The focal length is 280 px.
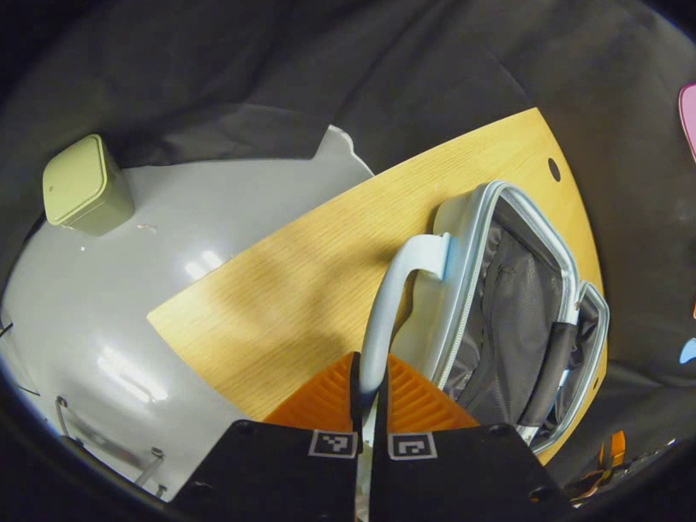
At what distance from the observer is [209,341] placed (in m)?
0.153

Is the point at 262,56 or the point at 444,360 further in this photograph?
the point at 262,56

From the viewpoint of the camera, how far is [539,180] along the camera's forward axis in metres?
0.372

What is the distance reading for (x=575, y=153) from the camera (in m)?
0.430

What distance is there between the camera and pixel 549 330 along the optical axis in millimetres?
250

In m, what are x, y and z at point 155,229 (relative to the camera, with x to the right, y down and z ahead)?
(-0.648, -0.106, 0.747)

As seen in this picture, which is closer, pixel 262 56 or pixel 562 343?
pixel 562 343

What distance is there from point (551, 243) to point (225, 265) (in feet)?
0.986

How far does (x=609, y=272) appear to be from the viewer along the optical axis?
504mm

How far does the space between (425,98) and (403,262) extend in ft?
2.509

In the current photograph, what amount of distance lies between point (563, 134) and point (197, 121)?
0.966 meters

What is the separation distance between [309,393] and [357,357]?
0.126 feet

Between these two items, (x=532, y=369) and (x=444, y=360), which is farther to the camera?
(x=532, y=369)

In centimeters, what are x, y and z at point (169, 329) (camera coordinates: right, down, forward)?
(-11.4, 5.0, 14.2)

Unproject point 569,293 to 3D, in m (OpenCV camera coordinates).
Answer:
(0.267, 0.049, 0.251)

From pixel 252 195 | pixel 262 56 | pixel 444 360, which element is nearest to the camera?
pixel 444 360

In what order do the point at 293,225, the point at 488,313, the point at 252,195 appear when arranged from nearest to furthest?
1. the point at 293,225
2. the point at 488,313
3. the point at 252,195

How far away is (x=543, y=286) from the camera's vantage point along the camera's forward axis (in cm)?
25.4

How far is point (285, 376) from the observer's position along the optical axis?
0.563 ft

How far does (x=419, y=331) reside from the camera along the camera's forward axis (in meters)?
0.171

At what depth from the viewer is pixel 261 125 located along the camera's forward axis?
73.3 cm

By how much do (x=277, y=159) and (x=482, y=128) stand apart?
797mm

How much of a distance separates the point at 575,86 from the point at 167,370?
1.423 meters
